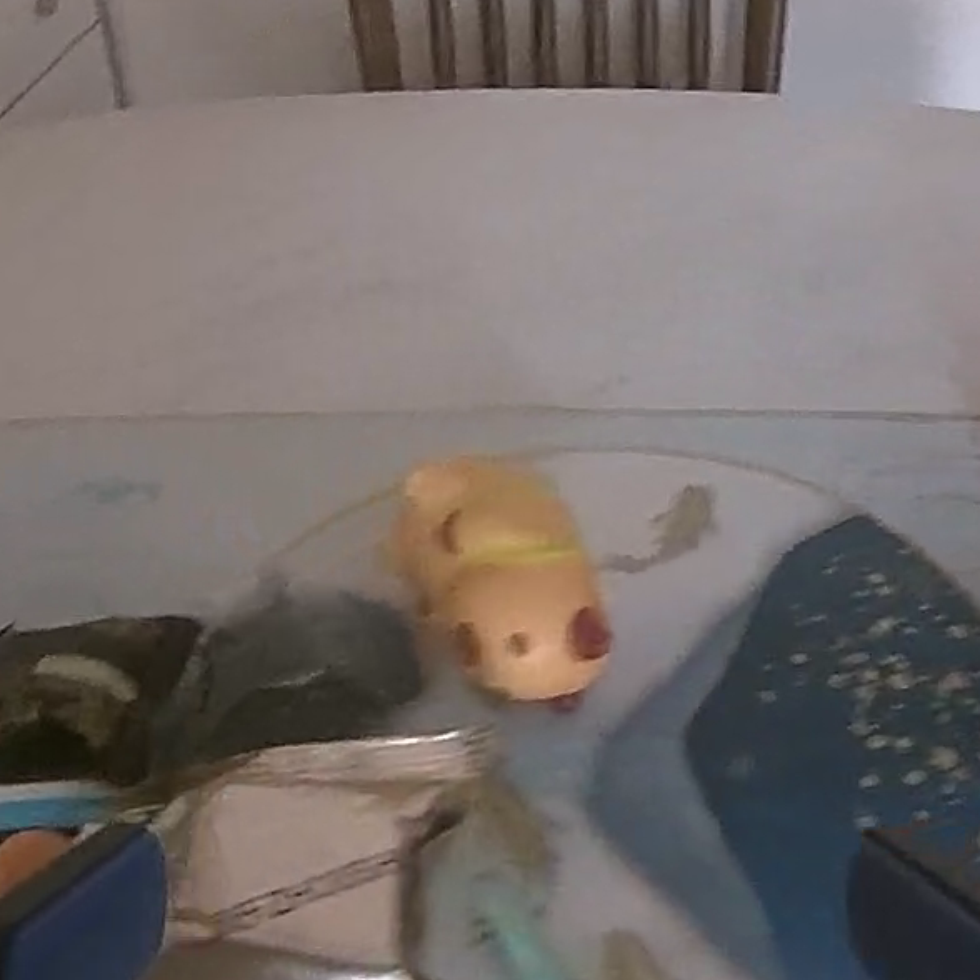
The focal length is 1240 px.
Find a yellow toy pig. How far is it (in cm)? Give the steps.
Pixel: (514, 584)
Edge pixels: (447, 459), (554, 703)
Size in pixels = sqrt((554 - 447)**2 + (703 - 459)**2) = 266 px
Actual size ~ 7.4 cm
Depth = focal length * actual size / size in pixels = 1240 * 7.4 / 266 = 34.5 cm
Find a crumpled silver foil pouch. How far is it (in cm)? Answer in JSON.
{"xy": [317, 827], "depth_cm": 26.4}
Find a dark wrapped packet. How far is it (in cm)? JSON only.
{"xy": [65, 692], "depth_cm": 31.0}
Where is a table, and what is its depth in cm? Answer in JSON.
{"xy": [542, 250], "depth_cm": 52.9}
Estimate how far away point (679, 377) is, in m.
0.454
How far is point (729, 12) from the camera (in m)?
1.182
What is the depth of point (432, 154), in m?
0.608
